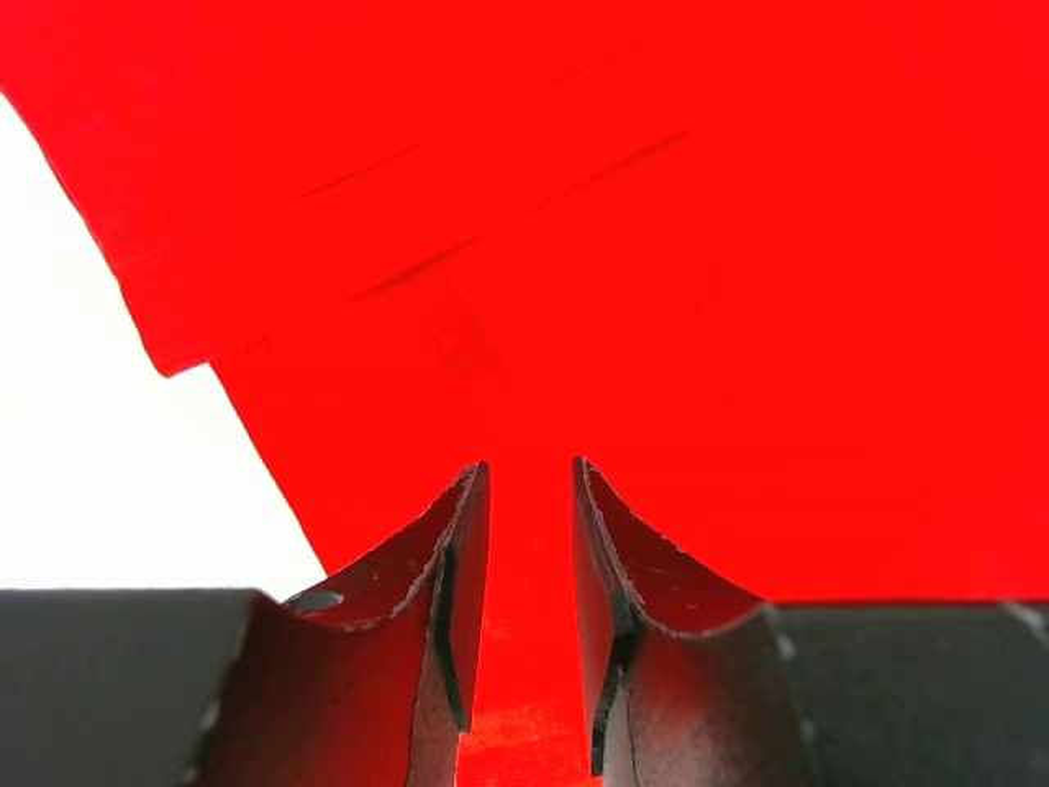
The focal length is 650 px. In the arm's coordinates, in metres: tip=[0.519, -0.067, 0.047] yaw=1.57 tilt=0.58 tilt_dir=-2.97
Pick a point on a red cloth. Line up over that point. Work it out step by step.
Red cloth: at (718, 253)
Going straight down, the gripper lands at: (539, 432)
Gap right in the image ≈ 0.043 m
Gap up in the image ≈ 0.049 m
Image right, in the arm's axes = (cos(yaw), sin(yaw)) = (cos(1.57), sin(1.57)) = (0.001, 1.000)
Image up, in the arm's axes = (-sin(yaw), cos(yaw)) = (-1.000, 0.001)
Move = gap right · image right + gap up · image up = 0.043 · (0.001, 1.000) + 0.049 · (-1.000, 0.001) = (-0.049, 0.043) m
Target = tip + move = (0.519, -0.067) + (-0.049, 0.043) = (0.470, -0.024) m
Distance to move = √((-0.049)² + 0.043²) = 0.065 m
Lined up before the move (within 0.02 m)? 0.065 ≥ 0.02, so no
